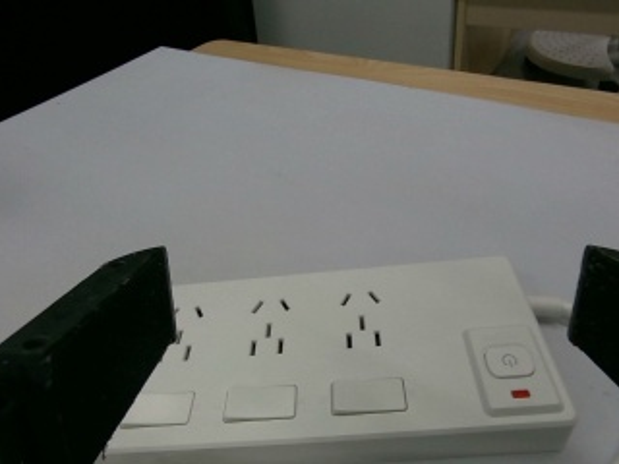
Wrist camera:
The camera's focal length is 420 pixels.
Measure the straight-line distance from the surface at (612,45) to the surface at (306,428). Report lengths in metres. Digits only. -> 2.048
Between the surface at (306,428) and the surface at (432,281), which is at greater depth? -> surface at (432,281)
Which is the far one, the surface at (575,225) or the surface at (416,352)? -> surface at (575,225)
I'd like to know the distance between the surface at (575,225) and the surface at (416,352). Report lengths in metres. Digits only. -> 0.146
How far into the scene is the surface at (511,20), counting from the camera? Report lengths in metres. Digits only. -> 1.214
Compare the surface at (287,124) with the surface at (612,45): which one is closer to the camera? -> surface at (287,124)
